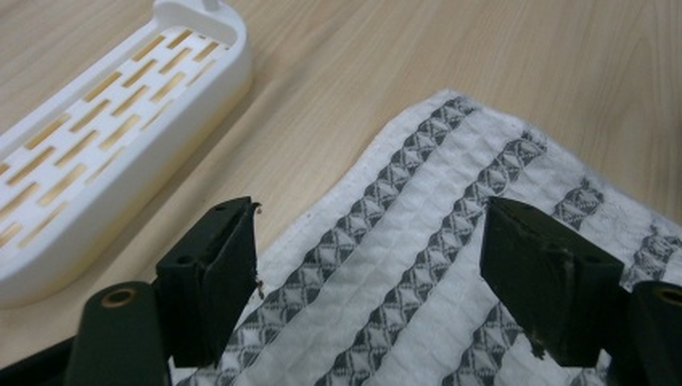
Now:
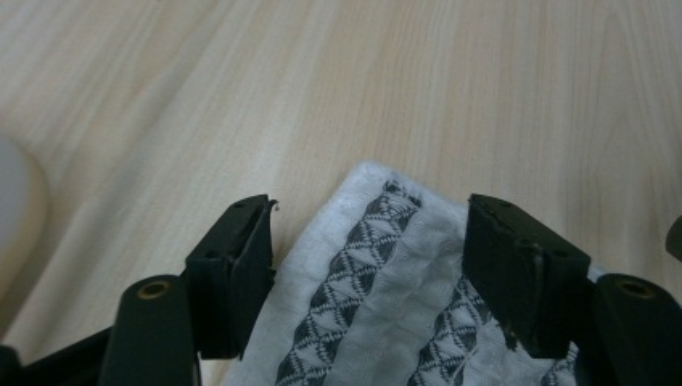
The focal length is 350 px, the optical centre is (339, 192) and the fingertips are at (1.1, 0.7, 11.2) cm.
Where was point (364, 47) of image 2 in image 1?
[454, 30]
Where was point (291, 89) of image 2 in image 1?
[403, 45]
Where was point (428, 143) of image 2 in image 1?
[489, 88]
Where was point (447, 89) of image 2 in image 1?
[508, 62]
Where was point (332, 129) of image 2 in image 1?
[426, 70]
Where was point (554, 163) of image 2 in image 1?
[577, 116]
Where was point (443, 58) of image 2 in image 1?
[507, 44]
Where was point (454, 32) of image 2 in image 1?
[518, 31]
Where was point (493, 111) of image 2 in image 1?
[538, 80]
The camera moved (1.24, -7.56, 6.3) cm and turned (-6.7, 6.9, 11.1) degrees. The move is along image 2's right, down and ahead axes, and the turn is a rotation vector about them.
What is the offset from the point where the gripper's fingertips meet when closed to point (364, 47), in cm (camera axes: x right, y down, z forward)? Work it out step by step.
Same point in image 1: (454, 30)
Lens distortion: small
Without the rotation = (454, 30) rotated by (6.7, -6.9, -11.1) degrees = (377, -34)
Disparity in y = -34 − 47 = -81 px
Pixels from centre = -34 − 192 = -226 px
Depth = (focal length × move down − pixels from centre × move ahead) / disparity = (350 × (-7.56) − (-226) × 6.3) / (-81) = (-2646 − (-1423.8)) / (-81) = -1222.2 / (-81) = 15.1 cm
Right of the camera = (x − centre x) × depth / focal length = (364 − 339) × 15.1 / 350 = 1.1 cm
Down from the camera = (y − centre y) × depth / focal length = (47 − 192) × 15.1 / 350 = -6.3 cm
Offset = (right, down, depth) − fingertips = (1.1, -6.3, 15.1) − (1.1, 0.7, 11.2) = (0.0, -7.0, 3.9) cm
Would closing now pinch that exact spot? no
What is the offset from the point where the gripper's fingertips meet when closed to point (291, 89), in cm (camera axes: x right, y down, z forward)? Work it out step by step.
Same point in image 1: (403, 45)
Lens distortion: small
Without the rotation = (403, 45) rotated by (6.7, -6.9, -11.1) degrees = (328, -10)
Disparity in y = -10 − 89 = -99 px
Pixels from centre = -10 − 192 = -202 px
Depth = (focal length × move down − pixels from centre × move ahead) / disparity = (350 × (-7.56) − (-202) × 6.3) / (-99) = (-2646 − (-1272.6)) / (-99) = -1373.4 / (-99) = 13.9 cm
Right of the camera = (x − centre x) × depth / focal length = (291 − 339) × 13.9 / 350 = -1.9 cm
Down from the camera = (y − centre y) × depth / focal length = (89 − 192) × 13.9 / 350 = -4.1 cm
Offset = (right, down, depth) − fingertips = (-1.9, -4.1, 13.9) − (1.1, 0.7, 11.2) = (-3.0, -4.8, 2.7) cm
Would closing now pinch that exact spot? no
